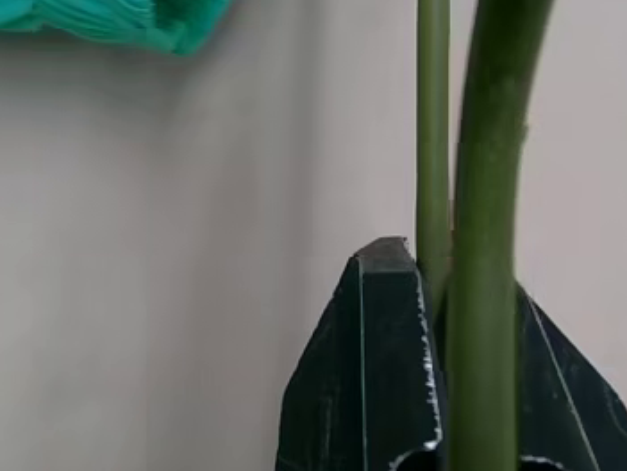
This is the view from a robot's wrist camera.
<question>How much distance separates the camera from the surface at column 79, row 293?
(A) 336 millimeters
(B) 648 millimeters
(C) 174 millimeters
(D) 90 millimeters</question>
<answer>(C)</answer>
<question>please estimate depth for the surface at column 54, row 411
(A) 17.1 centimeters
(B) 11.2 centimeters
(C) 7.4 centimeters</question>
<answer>(A)</answer>
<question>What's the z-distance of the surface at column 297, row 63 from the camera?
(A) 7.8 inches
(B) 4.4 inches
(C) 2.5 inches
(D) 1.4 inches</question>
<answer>(A)</answer>
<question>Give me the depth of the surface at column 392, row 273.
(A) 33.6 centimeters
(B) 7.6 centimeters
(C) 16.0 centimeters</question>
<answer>(B)</answer>
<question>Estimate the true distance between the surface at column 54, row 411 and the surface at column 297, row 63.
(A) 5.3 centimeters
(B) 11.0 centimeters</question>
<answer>(B)</answer>
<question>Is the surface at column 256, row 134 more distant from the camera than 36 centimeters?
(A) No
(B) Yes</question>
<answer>(A)</answer>
